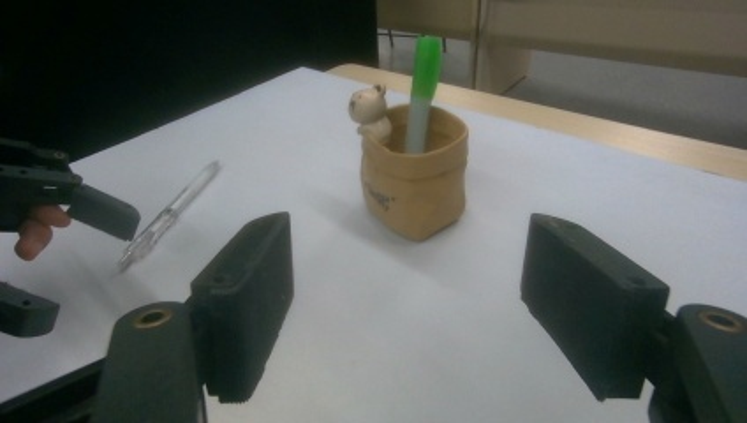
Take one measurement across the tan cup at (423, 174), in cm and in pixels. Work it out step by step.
Physical size ≈ 7.4 cm
Endpoints: (362, 171), (464, 176)
Size in the image = √((464 − 362)² + (176 − 171)²) = 102 px
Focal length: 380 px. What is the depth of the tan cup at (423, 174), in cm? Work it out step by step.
Depth = focal length × physical size ÷ size in the image = 380 × 7.4 ÷ 102 = 27.6 cm
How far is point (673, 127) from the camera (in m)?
1.526
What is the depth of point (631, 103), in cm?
171.5
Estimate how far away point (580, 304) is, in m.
0.078
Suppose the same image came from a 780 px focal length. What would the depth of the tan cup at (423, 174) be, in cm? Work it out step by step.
Depth = focal length × physical size ÷ size in the image = 780 × 7.4 ÷ 102 = 56.6 cm
